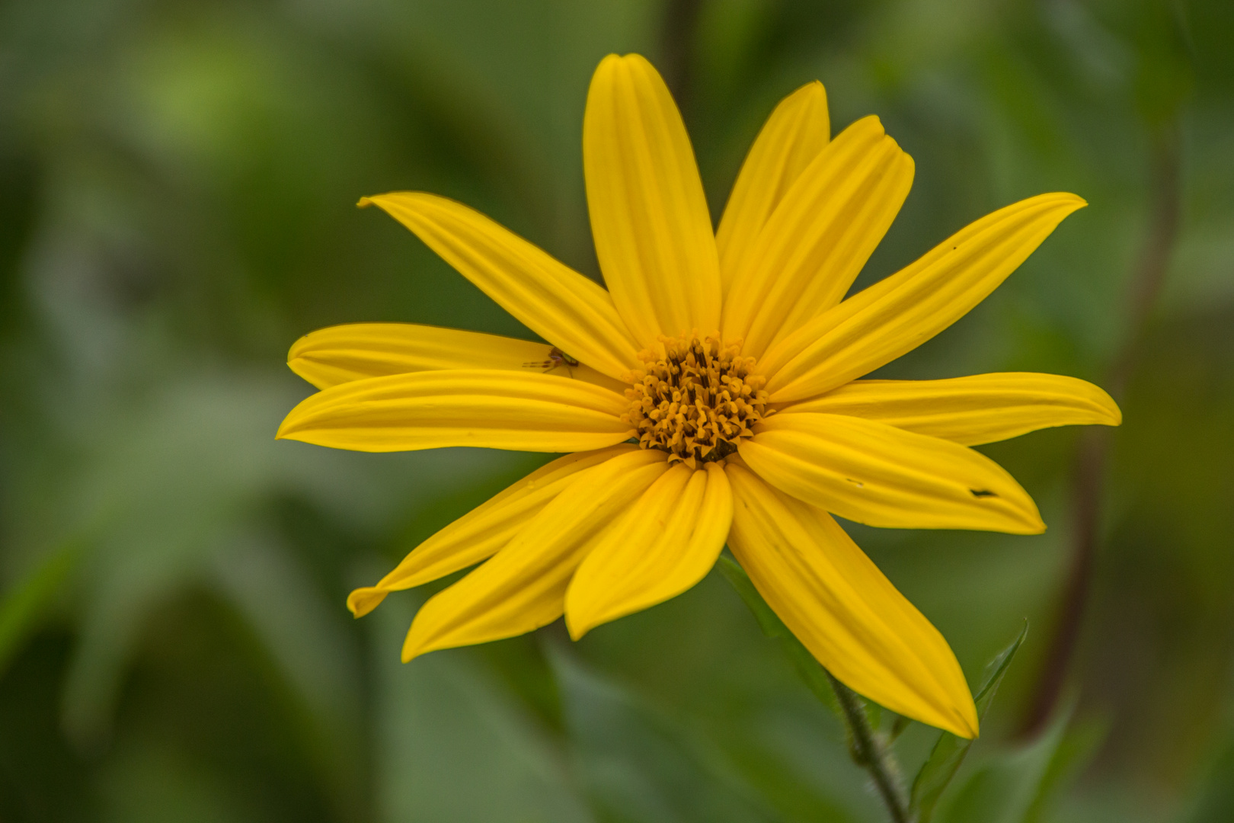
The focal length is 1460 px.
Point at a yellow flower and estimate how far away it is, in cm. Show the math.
Pixel: (704, 394)
Endpoints: (292, 412), (1106, 394)
Apparent span = √((1106 - 292)² + (412 - 394)²) = 814 px
Actual span ≈ 7.3 cm
Distance from the camera = focal length × actual span / apparent span = 1460 × 7.3 / 814 = 13.1 cm
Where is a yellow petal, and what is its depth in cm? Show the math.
Pixel: (461, 414)
Endpoints: (282, 421), (628, 406)
Apparent span = √((628 - 282)² + (421 - 406)²) = 346 px
Actual span ≈ 3.1 cm
Distance from the camera = focal length × actual span / apparent span = 1460 × 3.1 / 346 = 13.1 cm
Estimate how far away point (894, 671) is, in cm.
11.6
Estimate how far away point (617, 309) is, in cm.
14.5
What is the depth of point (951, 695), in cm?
11.4
